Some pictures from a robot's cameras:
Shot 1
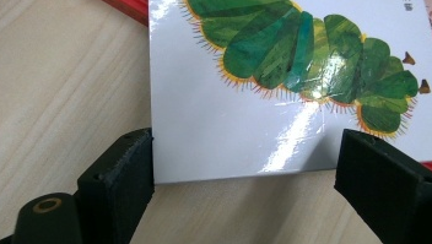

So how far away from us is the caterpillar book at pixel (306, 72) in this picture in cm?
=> 11.1
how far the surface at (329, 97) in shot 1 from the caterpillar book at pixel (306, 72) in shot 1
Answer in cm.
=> 1.4
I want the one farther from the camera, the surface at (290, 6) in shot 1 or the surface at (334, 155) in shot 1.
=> surface at (290, 6) in shot 1
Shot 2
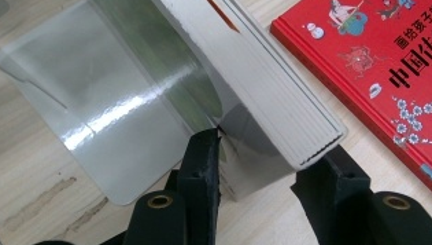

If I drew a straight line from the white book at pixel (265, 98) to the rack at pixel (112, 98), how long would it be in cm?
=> 15.1
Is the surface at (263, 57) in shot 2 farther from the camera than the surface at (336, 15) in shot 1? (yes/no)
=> no
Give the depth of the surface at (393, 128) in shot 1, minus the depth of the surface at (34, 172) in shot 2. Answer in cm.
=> -8.8
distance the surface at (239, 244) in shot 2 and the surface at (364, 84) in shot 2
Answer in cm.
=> 13.6
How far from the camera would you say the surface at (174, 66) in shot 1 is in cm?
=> 11.2
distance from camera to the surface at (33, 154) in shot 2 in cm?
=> 18.9
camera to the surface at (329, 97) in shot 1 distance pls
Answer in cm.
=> 11.0
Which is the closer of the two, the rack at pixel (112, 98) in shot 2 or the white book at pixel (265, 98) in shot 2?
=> white book
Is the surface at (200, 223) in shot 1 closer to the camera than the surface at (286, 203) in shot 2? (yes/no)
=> yes
